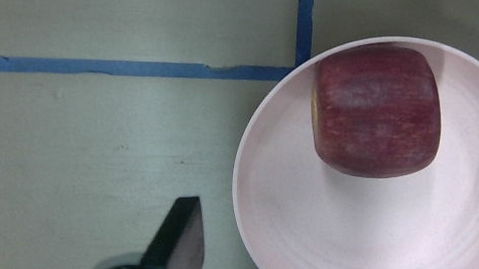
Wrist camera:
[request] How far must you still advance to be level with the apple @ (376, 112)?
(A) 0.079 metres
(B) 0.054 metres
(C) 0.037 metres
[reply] (A) 0.079 metres
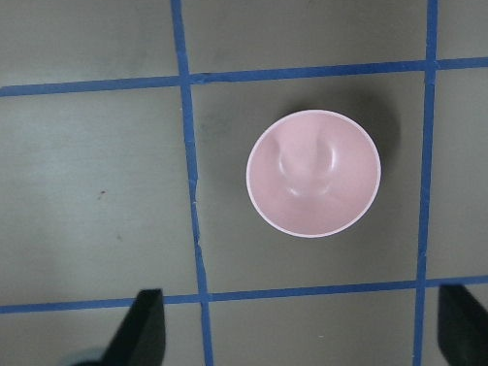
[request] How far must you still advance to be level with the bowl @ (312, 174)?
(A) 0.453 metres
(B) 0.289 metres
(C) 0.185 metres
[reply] (B) 0.289 metres
